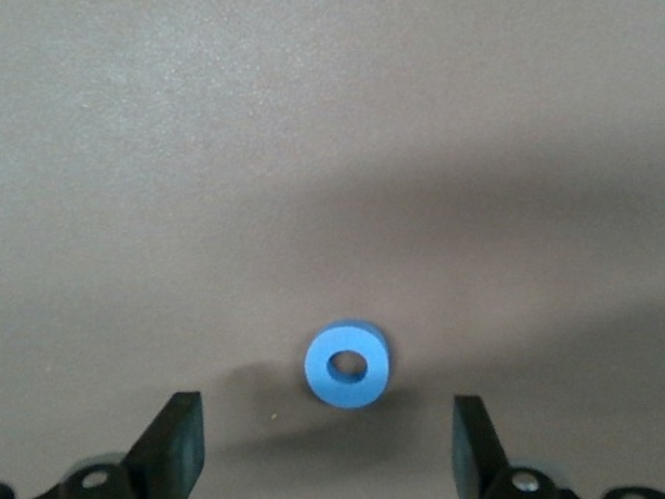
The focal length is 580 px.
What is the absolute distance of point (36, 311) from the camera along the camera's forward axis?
18.6 cm

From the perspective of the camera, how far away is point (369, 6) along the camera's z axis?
0.157 meters

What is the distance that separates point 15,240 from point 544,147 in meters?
0.162

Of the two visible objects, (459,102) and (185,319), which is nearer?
(459,102)

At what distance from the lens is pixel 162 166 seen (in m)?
0.173

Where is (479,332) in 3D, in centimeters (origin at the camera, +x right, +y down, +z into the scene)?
(4.4, 2.5, 17.2)

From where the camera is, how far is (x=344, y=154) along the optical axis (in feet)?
0.545

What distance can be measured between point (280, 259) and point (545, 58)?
96 mm

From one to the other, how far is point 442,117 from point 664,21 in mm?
67

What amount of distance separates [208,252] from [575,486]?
0.135m

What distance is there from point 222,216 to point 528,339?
9.9cm

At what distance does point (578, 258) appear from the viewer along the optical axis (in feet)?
0.540

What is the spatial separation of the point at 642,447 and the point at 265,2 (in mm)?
175

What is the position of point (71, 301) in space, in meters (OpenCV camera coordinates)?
(-0.080, 0.016, 0.184)

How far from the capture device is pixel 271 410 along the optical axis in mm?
184

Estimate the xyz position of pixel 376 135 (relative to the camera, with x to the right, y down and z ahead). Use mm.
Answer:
(13, -33, 164)

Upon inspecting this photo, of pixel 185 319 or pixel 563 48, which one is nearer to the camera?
pixel 563 48

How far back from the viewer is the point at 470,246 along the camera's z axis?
16.7cm

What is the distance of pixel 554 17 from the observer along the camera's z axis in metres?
0.152

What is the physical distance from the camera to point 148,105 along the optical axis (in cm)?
16.9
